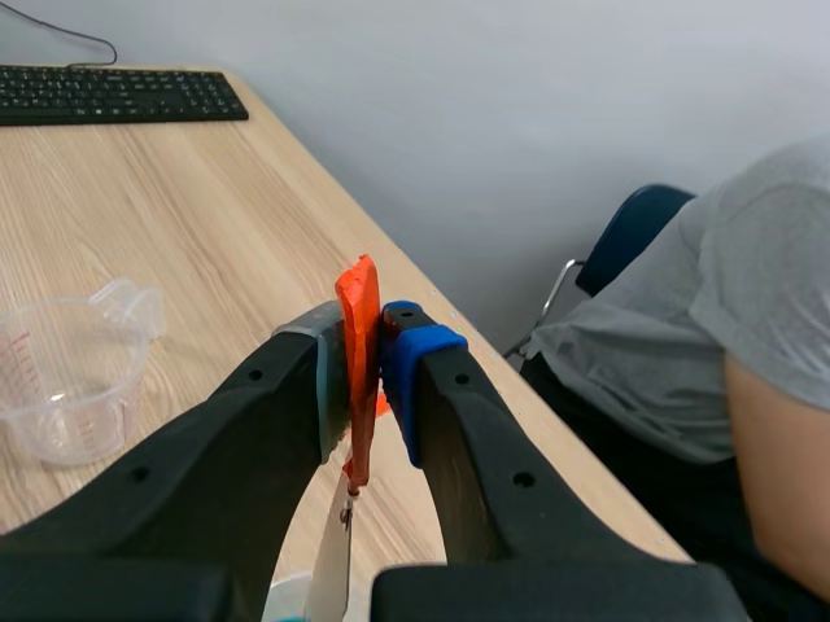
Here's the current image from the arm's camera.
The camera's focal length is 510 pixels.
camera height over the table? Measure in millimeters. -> 383 mm.
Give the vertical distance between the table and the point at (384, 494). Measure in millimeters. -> 0 mm.
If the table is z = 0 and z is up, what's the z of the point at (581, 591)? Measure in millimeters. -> 343 mm.
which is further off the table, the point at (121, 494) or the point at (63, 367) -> The point at (121, 494).
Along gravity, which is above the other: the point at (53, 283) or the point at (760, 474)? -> The point at (760, 474).
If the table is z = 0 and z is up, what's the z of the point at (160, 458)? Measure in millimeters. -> 316 mm.
